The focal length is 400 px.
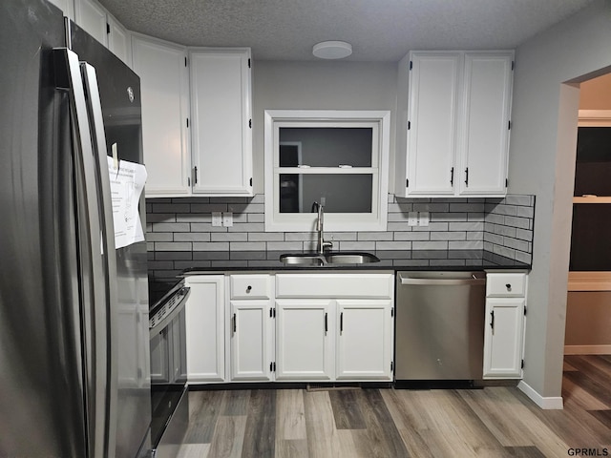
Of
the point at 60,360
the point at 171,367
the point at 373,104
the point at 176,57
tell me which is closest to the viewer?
the point at 60,360

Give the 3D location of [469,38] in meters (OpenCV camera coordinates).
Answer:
(1.10, -1.28, 2.68)

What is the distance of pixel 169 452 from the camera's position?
1.87 meters

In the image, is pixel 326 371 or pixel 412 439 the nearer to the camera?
pixel 412 439

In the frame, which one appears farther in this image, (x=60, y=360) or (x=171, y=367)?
(x=171, y=367)

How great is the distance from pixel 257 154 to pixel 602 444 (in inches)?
114

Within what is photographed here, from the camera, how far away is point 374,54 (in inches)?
118

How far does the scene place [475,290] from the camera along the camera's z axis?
108 inches

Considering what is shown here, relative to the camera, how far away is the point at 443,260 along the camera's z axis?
2896 mm

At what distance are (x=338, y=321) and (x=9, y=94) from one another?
240cm

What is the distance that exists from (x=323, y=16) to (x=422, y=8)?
554 millimetres

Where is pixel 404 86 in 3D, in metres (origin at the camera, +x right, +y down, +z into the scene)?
(0.75, -1.08, 3.04)

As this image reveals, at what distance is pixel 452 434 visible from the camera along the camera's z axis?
2.30 m

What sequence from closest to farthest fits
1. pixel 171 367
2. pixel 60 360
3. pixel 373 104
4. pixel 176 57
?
pixel 60 360 < pixel 171 367 < pixel 176 57 < pixel 373 104

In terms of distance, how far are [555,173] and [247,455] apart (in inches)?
96.0

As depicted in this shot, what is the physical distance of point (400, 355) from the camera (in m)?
2.77

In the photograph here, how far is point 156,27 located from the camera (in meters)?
2.46

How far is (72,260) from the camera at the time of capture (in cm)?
73

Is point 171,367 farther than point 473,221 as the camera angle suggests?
No

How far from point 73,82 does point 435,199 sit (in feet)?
9.90

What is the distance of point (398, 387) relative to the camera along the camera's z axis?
9.29ft

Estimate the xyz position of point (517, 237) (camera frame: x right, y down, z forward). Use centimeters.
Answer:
(152, 6, 286)

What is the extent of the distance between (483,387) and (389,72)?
2.49m
